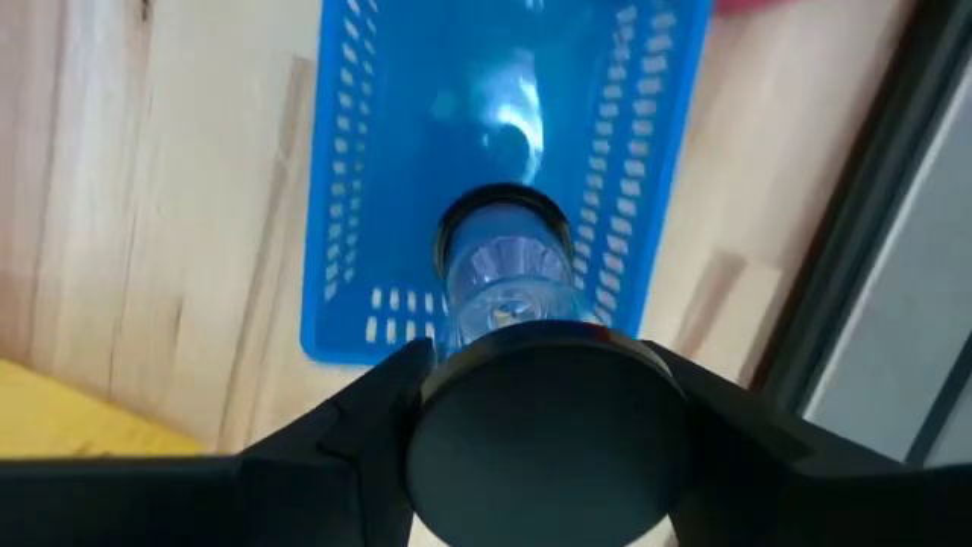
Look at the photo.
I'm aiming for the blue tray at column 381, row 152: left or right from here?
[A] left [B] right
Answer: A
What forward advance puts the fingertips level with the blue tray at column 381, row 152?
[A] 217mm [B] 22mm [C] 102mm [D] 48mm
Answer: C
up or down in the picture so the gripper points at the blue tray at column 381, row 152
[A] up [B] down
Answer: A
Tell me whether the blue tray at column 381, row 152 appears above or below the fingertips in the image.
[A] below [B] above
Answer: B
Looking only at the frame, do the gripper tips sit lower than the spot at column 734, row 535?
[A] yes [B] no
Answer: B
